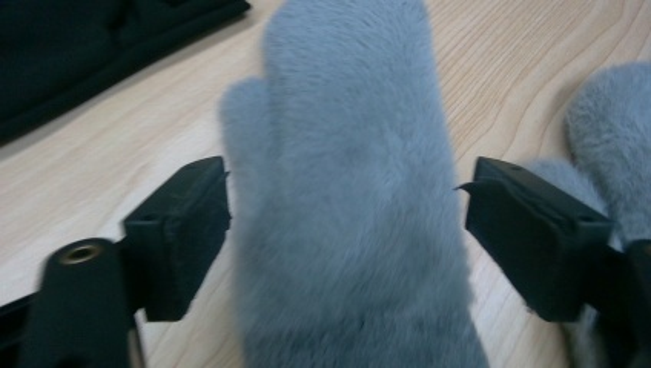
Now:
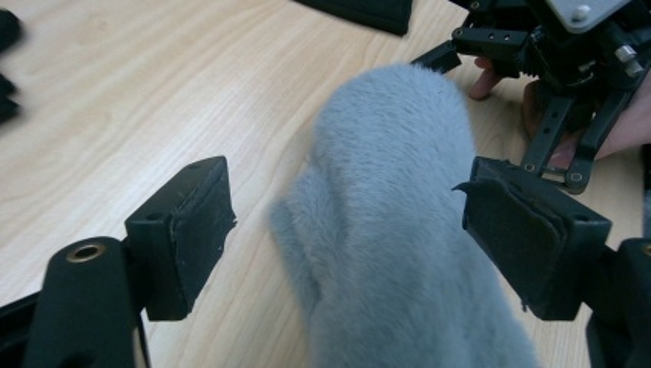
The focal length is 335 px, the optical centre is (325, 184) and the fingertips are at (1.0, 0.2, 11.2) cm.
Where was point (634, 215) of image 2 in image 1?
out of view
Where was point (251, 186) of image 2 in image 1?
[490, 140]
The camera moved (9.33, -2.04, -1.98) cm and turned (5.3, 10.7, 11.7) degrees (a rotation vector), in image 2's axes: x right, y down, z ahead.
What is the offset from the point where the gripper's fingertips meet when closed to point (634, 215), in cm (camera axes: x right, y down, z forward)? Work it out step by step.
Match in image 1: out of view, so can't triangulate
Depth ≈ 24.9 cm
Right of the camera ≈ 23.3 cm
Down from the camera ≈ 2.3 cm
Offset = (right, down, depth) - fingertips = (23.3, 2.3, 24.9) - (1.0, 0.2, 11.2) = (22.3, 2.1, 13.7) cm
Would closing now pinch that exact spot? no
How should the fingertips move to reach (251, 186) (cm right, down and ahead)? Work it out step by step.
Match in image 1: (490, 140)
Lens distortion: small
Corrected for the turn = (490, 140) rotated by (-5.3, -10.7, -11.7) degrees = (409, 149)
Shift in x = 409 - 251 = 158 px
Pixels from centre = 409 - 325 = 84 px
Depth = (focal length * move right - pixels from centre * move ahead) / shift = (335 * 9.33 - 84 * (-1.98)) / 158 = (3125.55 - (-166.32)) / 158 = 3291.87 / 158 = 20.8 cm
Right of the camera = (x - centre x) * depth / focal length = (251 - 325) * 20.8 / 335 = -4.6 cm
Down from the camera = (y - centre y) * depth / focal length = (186 - 184) * 20.8 / 335 = 0.1 cm
Offset = (right, down, depth) - fingertips = (-4.6, 0.1, 20.8) - (1.0, 0.2, 11.2) = (-5.6, -0.1, 9.6) cm
Would closing now pinch that exact spot? no
